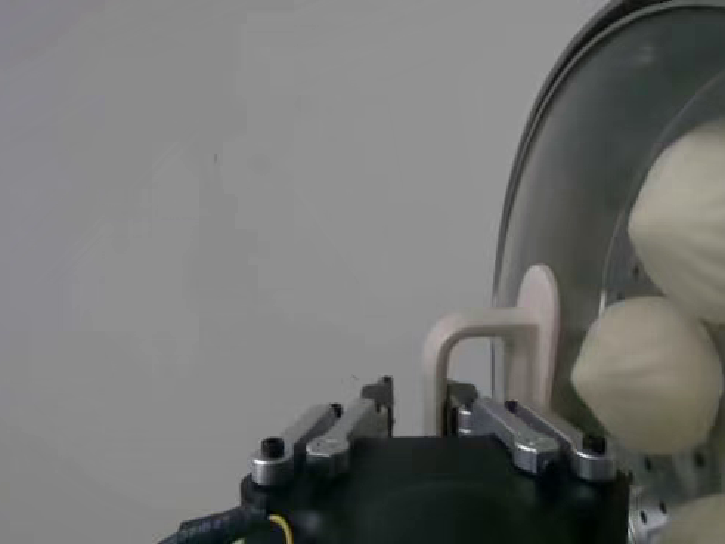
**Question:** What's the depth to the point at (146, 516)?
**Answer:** I'd estimate 52.8 cm.

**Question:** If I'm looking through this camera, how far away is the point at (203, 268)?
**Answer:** I'd say 50.1 cm.

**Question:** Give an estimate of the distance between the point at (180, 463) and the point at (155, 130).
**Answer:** roughly 34.2 cm

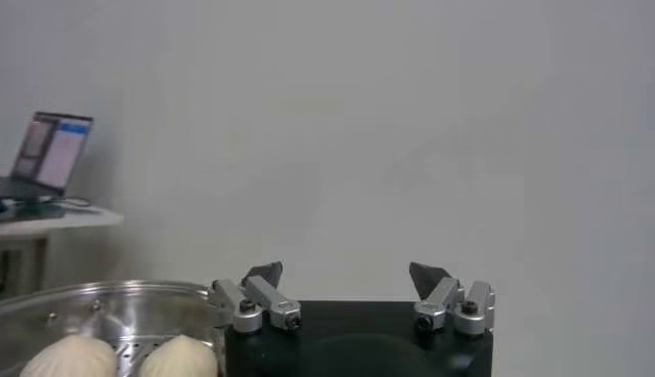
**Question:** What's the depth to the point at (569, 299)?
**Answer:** I'd estimate 38.2 cm.

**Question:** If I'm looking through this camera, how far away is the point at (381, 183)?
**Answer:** I'd say 53.1 cm.

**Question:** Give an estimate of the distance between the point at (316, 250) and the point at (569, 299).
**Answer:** roughly 36.9 cm

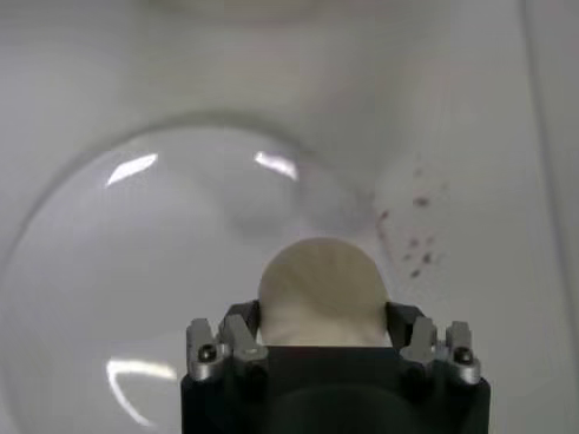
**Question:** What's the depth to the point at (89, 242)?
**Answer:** I'd estimate 32.4 cm.

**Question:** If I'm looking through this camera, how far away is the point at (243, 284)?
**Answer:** I'd say 34.4 cm.

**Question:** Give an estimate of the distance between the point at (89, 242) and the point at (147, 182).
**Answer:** roughly 6.9 cm

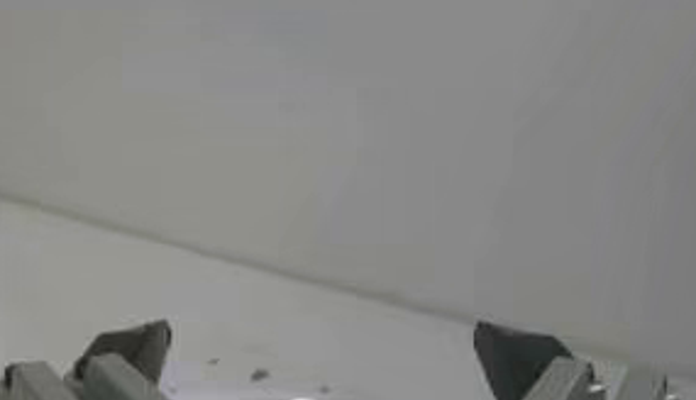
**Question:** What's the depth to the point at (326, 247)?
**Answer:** I'd estimate 61.1 cm.

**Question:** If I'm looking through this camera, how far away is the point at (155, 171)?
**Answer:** I'd say 62.0 cm.

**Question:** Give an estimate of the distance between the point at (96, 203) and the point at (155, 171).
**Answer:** roughly 6.0 cm

